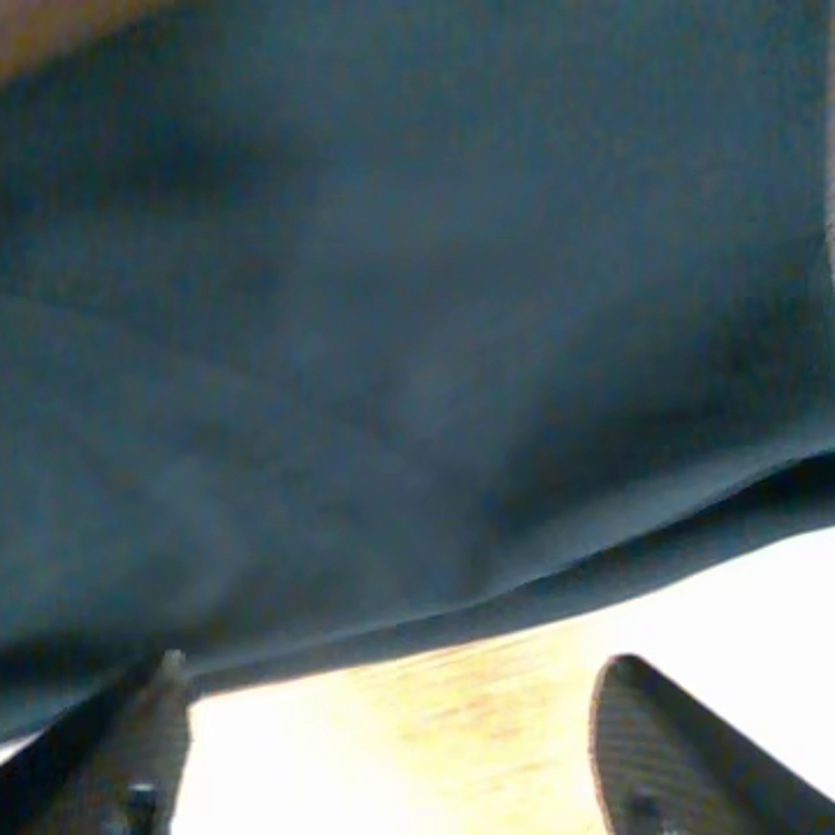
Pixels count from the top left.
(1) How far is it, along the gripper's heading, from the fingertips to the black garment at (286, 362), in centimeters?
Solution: The fingertips would come level with the black garment at (286, 362) after a forward move of 8.7cm.
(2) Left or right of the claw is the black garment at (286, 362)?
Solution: With the gripper as reference, the black garment at (286, 362) sits to the left.
